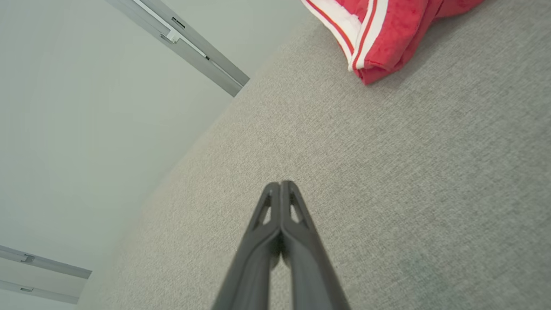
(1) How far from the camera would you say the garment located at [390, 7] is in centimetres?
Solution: 18.2 centimeters
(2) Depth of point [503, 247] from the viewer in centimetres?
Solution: 12.0 centimeters
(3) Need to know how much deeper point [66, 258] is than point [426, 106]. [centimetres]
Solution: 83.1 centimeters
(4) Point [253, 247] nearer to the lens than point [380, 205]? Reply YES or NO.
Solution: YES
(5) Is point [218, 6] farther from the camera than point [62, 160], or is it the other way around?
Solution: point [62, 160]
